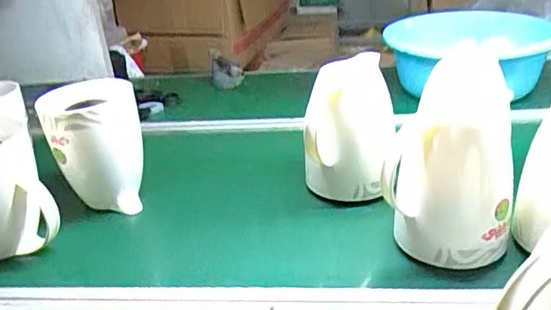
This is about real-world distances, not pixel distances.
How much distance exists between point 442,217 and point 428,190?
0.137ft

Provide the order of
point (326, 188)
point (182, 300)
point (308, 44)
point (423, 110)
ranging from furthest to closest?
point (308, 44), point (423, 110), point (326, 188), point (182, 300)

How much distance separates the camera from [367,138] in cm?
111.9

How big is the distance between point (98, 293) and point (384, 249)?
15.43 inches

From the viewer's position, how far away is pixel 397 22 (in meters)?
1.062

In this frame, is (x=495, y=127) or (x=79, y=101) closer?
(x=79, y=101)

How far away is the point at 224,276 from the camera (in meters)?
0.836

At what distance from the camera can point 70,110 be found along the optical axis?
751 millimetres

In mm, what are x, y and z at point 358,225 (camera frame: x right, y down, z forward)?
(126, 106, 815)

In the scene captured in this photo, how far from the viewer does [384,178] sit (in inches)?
26.77

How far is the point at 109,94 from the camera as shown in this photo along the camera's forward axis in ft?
2.587

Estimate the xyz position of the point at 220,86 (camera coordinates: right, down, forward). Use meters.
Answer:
(-0.115, -0.144, 1.123)

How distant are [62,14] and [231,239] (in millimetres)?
597

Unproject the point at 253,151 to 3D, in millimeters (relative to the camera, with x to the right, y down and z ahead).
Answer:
(-39, -5, 951)

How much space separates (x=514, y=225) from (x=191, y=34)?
76.0cm

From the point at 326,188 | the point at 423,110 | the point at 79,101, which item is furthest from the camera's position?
the point at 423,110

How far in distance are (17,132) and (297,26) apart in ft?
2.362

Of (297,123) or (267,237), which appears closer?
(267,237)

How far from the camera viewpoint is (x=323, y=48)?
1.476 m

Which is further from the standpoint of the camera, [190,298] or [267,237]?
[267,237]

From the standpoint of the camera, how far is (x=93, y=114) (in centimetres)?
74.2

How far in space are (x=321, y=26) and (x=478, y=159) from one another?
2.299ft

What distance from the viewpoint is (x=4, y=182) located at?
2.375 feet
